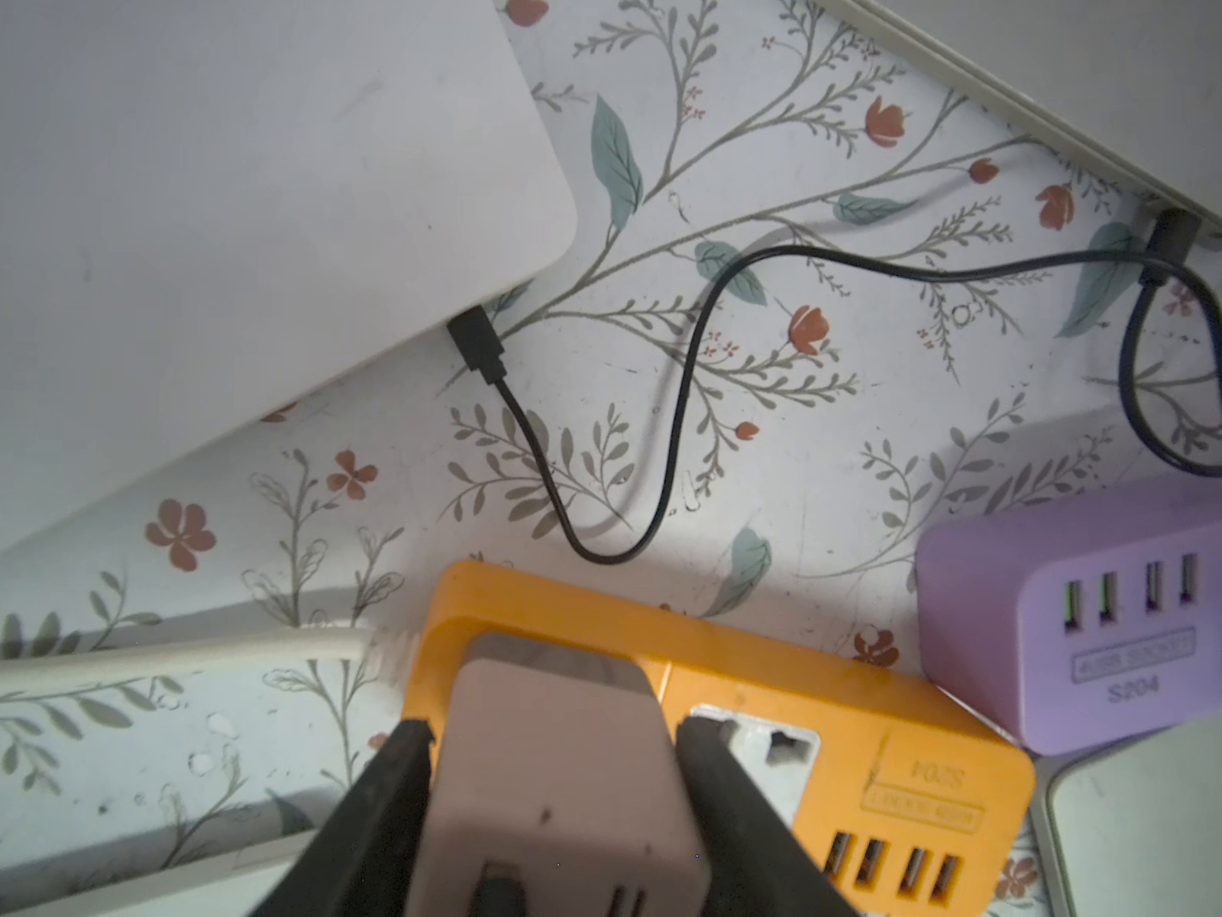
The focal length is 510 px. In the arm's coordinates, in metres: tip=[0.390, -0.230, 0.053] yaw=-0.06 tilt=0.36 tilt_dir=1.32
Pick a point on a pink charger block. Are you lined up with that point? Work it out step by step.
Pink charger block: pixel (557, 811)
Going straight down, the gripper lands at: (567, 744)
Offset right in the picture ≈ -0.004 m
Offset up in the picture ≈ 0.012 m (measured in the arm's xy plane; from this camera angle, the point appears below the landing spot)
Picture right, in the arm's axes = (cos(yaw), sin(yaw)) = (cos(-0.06), sin(-0.06)) = (0.998, -0.060)
Picture up, in the arm's axes = (-sin(yaw), cos(yaw)) = (0.060, 0.998)
Move = offset right × picture right + offset up × picture up = -0.004 × (0.998, -0.060) + 0.012 × (0.060, 0.998) = (-0.003, 0.012) m
New position = tip + move = (0.390, -0.230) + (-0.003, 0.012) = (0.387, -0.218) m
Distance to move = √((-0.003)² + 0.012²) = 0.012 m
Lined up (within 0.02 m)? 0.012 < 0.02, so yes
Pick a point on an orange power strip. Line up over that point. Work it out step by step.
Orange power strip: pixel (858, 738)
Going straight down, the gripper lands at: (567, 744)
Offset right in the picture ≈ 0.071 m
Offset up in the picture ≈ -0.016 m
Picture right, in the arm's axes = (cos(yaw), sin(yaw)) = (cos(-0.06), sin(-0.06)) = (0.998, -0.060)
Picture up, in the arm's axes = (-sin(yaw), cos(yaw)) = (0.060, 0.998)
Move = offset right × picture right + offset up × picture up = 0.071 × (0.998, -0.060) + (-0.016) × (0.060, 0.998) = (0.070, -0.020) m
New position = tip + move = (0.390, -0.230) + (0.070, -0.020) = (0.460, -0.250) m
Distance to move = √(0.070² + (-0.020)²) = 0.073 m
Lined up already (within 0.02 m)? 0.073 ≥ 0.02, so no
